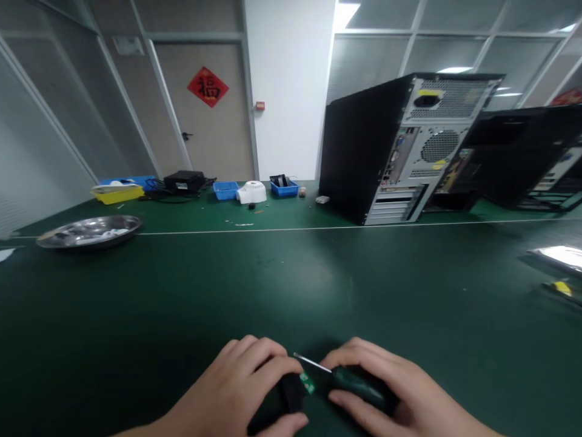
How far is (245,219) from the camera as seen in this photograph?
1.935ft

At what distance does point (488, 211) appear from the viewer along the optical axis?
701 mm

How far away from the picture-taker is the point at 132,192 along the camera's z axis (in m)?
0.731

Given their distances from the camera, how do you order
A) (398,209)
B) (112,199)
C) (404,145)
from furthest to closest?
1. (112,199)
2. (398,209)
3. (404,145)

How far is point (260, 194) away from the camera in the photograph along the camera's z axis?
2.376 feet

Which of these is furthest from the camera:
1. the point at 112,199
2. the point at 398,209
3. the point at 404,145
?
the point at 112,199

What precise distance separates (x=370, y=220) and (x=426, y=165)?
208mm

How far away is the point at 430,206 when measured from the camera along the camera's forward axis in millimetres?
679

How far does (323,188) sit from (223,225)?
48.9cm

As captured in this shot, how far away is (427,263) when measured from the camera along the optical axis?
396 mm

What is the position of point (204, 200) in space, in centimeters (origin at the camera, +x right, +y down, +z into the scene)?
(-35.0, -9.7, 75.2)

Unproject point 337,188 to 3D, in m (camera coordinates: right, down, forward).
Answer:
(0.186, -0.159, 0.787)

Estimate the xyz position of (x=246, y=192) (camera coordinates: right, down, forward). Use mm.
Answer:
(-166, -130, 705)

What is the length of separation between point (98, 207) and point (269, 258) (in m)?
0.745

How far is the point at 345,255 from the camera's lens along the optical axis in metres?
0.424

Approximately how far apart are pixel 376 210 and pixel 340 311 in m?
0.366

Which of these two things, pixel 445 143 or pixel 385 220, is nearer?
pixel 445 143

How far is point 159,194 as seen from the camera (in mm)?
773

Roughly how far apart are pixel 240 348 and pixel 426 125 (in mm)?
581

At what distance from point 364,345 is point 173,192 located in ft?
2.943

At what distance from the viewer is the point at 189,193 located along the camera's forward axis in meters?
0.804
